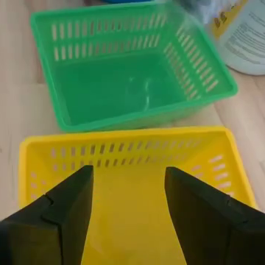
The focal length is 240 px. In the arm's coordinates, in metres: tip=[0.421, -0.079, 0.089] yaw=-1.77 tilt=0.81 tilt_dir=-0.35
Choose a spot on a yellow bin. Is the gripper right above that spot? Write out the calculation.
Yellow bin: pixel (128, 159)
Spot straight below the gripper: (105, 206)
Offset right in the picture ~ 0.015 m
Offset up in the picture ~ 0.035 m
Picture right, in the arm's axes = (cos(yaw), sin(yaw)) = (cos(-1.77), sin(-1.77)) = (-0.198, -0.980)
Picture up, in the arm's axes = (-sin(yaw), cos(yaw)) = (0.980, -0.198)
Move = offset right * picture right + offset up * picture up = 0.015 * (-0.198, -0.980) + 0.035 * (0.980, -0.198) = (0.031, -0.022) m
New position = tip + move = (0.421, -0.079) + (0.031, -0.022) = (0.452, -0.101) m
Distance to move = sqrt(0.031**2 + (-0.022)**2) = 0.038 m
Lined up (within 0.02 m)? 0.038 >= 0.02, so no
